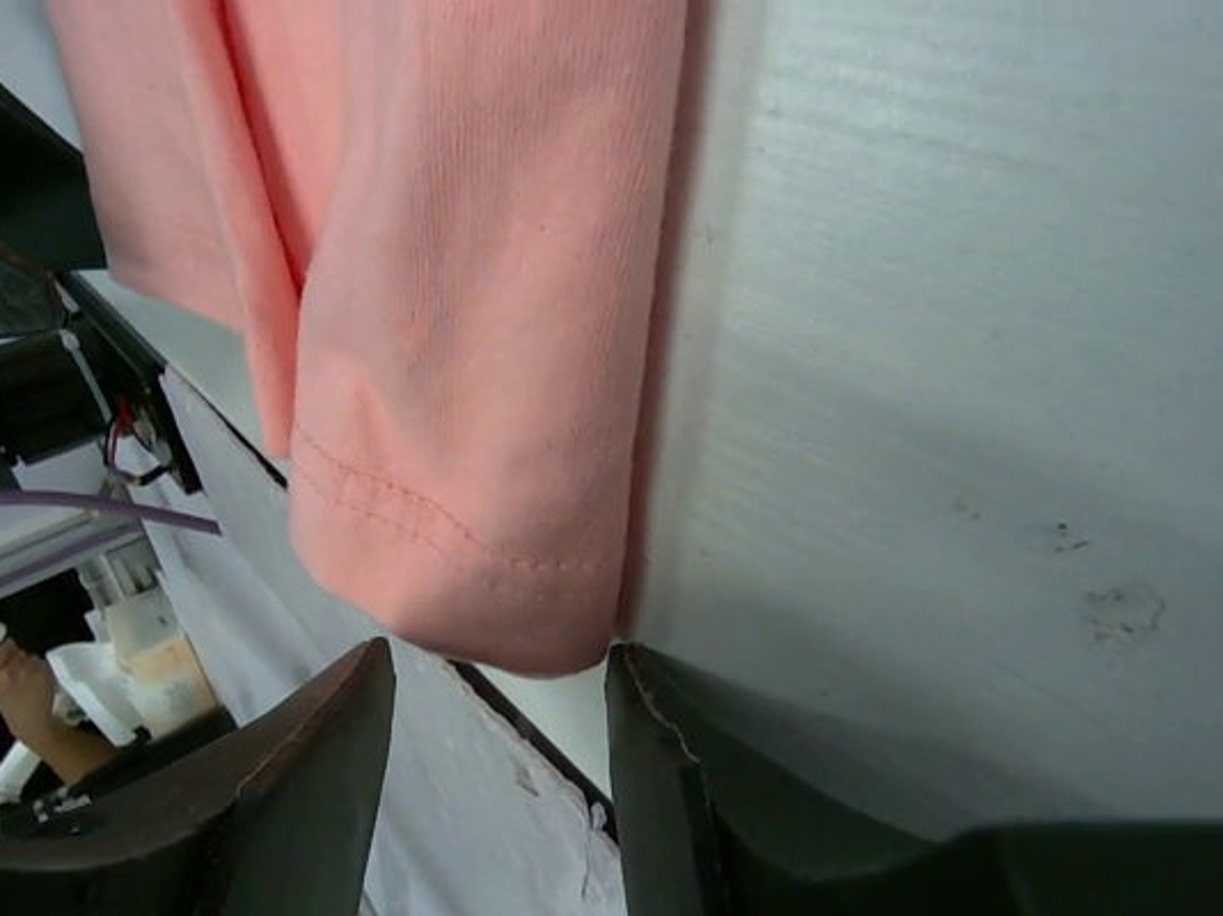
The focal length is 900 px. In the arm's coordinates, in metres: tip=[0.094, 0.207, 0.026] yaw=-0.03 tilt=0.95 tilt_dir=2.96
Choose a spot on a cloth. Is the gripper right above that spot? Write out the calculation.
Cloth: pixel (408, 193)
Spot straight below the gripper: (500, 663)
Offset right in the image: about -0.009 m
Offset up in the image: about 0.076 m
Image right, in the arm's axes = (cos(yaw), sin(yaw)) = (cos(-0.03), sin(-0.03)) = (1.000, -0.030)
Image up, in the arm's axes = (-sin(yaw), cos(yaw)) = (0.030, 1.000)
Move = offset right * image right + offset up * image up = -0.009 * (1.000, -0.030) + 0.076 * (0.030, 1.000) = (-0.007, 0.076) m
New position = tip + move = (0.094, 0.207) + (-0.007, 0.076) = (0.087, 0.283) m
Distance to move = sqrt((-0.007)^2 + 0.076^2) = 0.076 m
Lined up (within 0.02 m)? 0.076 >= 0.02, so no
